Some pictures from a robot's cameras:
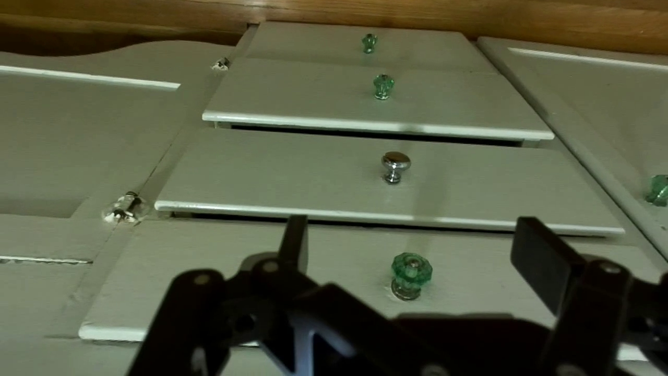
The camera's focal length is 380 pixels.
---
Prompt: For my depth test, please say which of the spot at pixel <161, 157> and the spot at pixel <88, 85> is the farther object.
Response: spot at pixel <88, 85>

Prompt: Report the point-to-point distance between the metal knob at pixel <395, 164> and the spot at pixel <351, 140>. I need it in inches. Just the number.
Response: 3.7

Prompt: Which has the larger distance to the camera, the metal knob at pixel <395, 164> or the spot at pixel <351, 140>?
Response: spot at pixel <351, 140>

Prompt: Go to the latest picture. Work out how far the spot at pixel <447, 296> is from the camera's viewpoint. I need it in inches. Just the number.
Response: 11.5

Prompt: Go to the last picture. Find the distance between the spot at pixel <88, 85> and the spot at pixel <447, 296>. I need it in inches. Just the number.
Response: 23.1

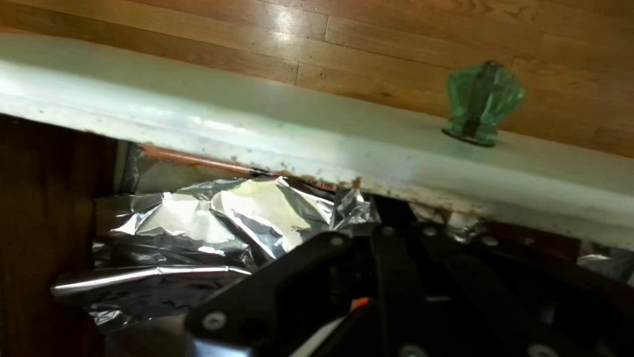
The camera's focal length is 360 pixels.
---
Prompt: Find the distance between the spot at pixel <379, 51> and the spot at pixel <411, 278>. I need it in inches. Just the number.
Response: 31.1

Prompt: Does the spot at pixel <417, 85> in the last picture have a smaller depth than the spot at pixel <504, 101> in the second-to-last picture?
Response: no

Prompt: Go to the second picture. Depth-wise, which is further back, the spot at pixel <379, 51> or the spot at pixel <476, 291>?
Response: spot at pixel <379, 51>

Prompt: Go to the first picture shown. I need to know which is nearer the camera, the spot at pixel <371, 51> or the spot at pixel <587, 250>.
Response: spot at pixel <587, 250>

